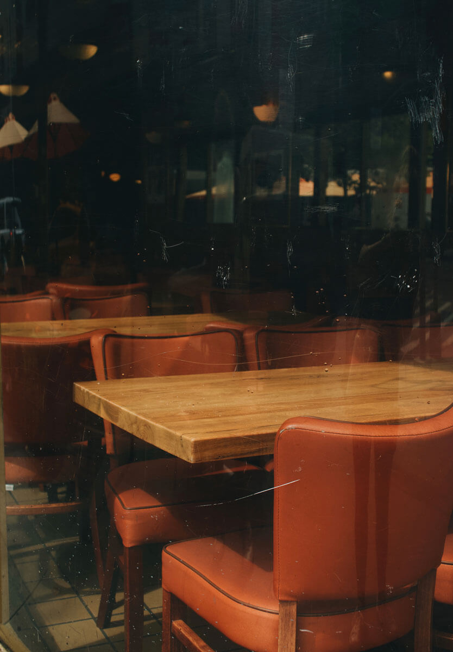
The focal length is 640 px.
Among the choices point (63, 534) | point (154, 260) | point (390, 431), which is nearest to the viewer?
point (390, 431)

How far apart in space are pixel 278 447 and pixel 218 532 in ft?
1.10

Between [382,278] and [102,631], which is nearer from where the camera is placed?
[382,278]

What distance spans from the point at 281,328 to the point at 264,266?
102 millimetres

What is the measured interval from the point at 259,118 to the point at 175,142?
0.23 meters

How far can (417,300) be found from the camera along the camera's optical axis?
0.83 meters

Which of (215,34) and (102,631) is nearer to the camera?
(215,34)

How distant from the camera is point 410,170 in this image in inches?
32.0

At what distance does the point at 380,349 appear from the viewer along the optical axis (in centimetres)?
86

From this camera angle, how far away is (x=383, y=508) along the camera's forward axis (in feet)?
2.90

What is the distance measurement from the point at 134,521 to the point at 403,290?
2.65ft

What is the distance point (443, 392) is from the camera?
0.82m

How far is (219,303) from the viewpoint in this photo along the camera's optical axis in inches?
45.2

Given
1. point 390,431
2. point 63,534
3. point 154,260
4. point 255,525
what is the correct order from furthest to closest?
point 63,534 → point 154,260 → point 255,525 → point 390,431

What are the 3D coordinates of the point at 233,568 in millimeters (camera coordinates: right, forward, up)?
(12, 1100, -415)

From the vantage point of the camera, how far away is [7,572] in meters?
1.83

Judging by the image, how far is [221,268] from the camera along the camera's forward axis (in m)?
1.11

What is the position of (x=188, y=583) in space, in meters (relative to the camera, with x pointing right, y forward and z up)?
(-0.07, 1.15, -0.46)

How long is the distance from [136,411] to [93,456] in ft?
1.11

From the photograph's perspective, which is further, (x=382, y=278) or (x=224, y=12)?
(x=224, y=12)

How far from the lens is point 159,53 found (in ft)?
3.97

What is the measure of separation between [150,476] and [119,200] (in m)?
0.57

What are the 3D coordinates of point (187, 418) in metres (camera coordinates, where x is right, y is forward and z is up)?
(-0.07, 1.13, -0.16)
